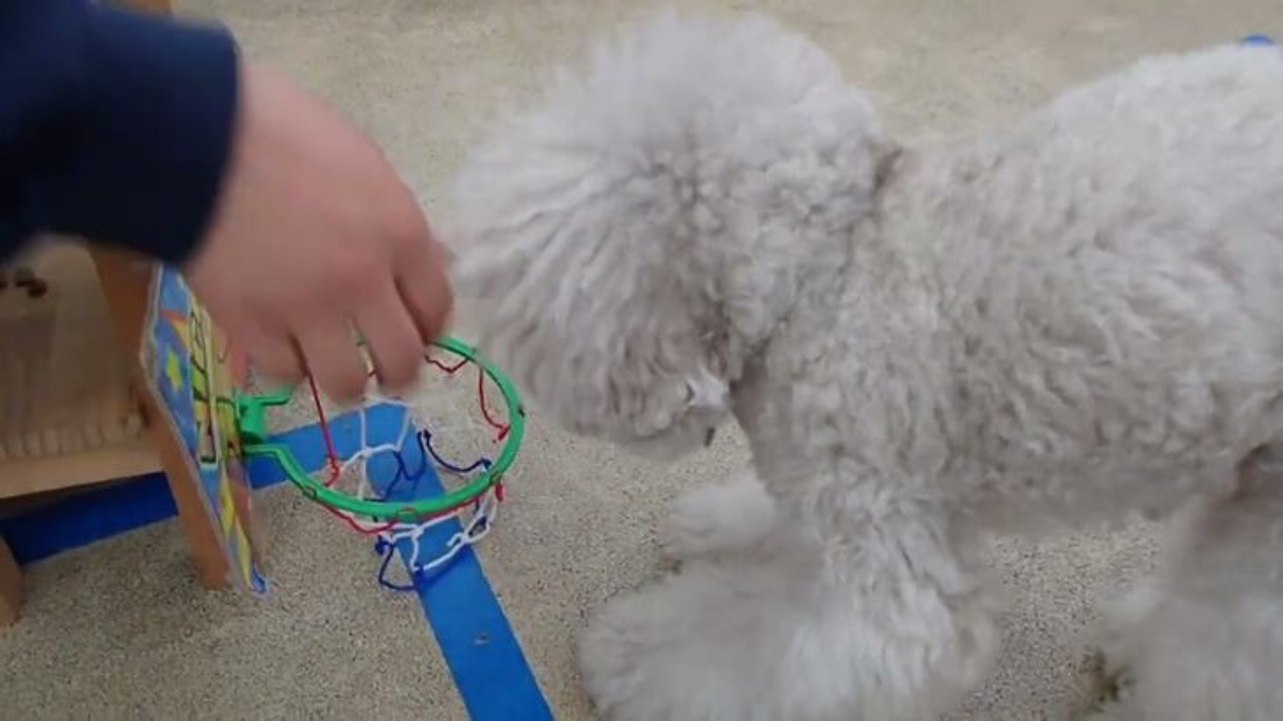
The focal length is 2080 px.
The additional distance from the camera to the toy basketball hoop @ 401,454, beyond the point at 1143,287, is 0.367 m.
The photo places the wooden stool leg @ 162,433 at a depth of 1.095 m.
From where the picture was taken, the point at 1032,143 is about 0.929 m away.
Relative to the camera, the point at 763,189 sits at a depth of 0.916 m.
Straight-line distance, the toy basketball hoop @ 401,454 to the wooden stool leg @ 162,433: 0.193 m.
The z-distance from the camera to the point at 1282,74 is 0.918 m.
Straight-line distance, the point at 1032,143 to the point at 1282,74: 0.113 m.
